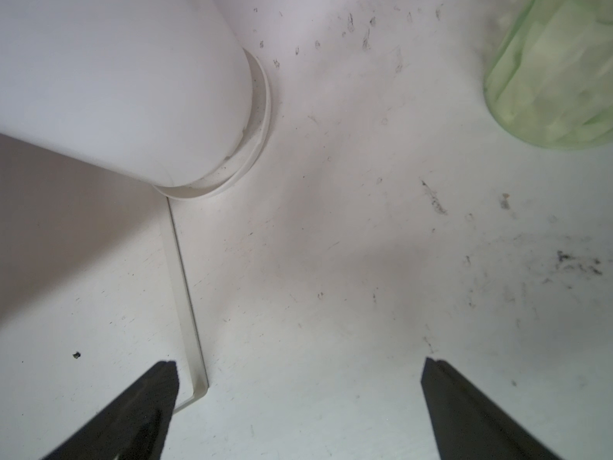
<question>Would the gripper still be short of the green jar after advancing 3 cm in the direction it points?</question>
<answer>Yes</answer>
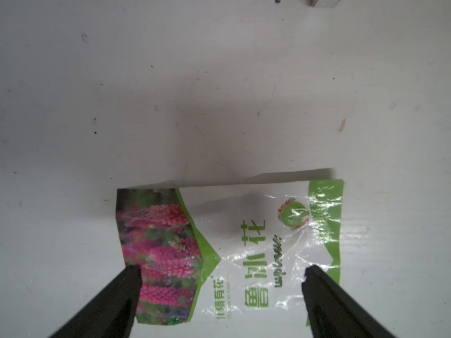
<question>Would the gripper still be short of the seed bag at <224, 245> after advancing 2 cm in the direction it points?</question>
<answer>Yes</answer>
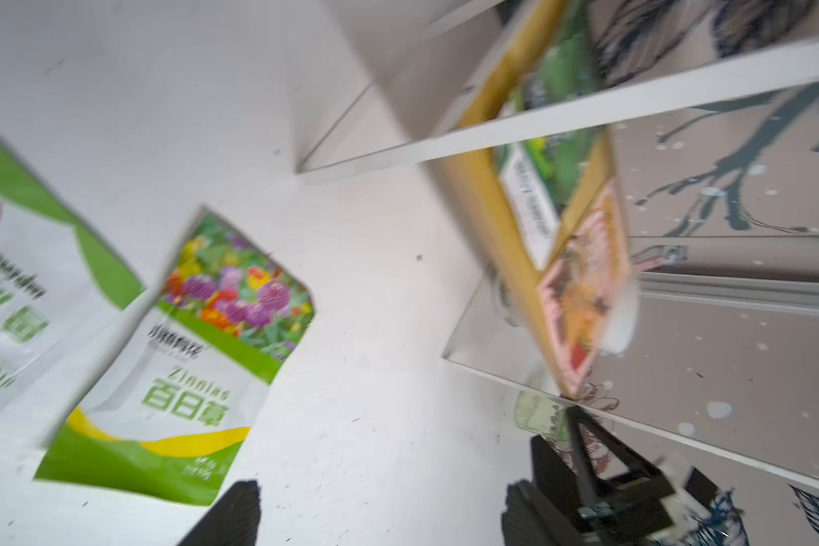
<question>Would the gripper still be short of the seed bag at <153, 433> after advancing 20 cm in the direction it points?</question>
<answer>No</answer>
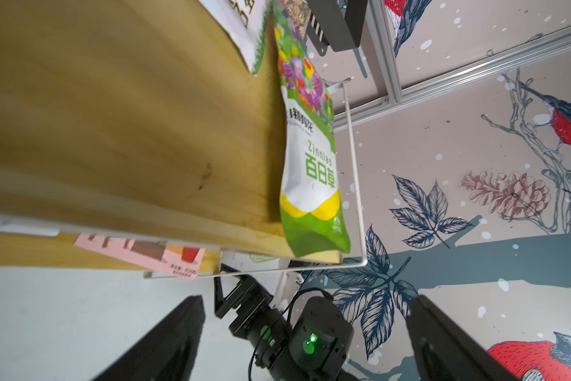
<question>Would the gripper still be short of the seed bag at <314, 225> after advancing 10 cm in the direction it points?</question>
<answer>No</answer>
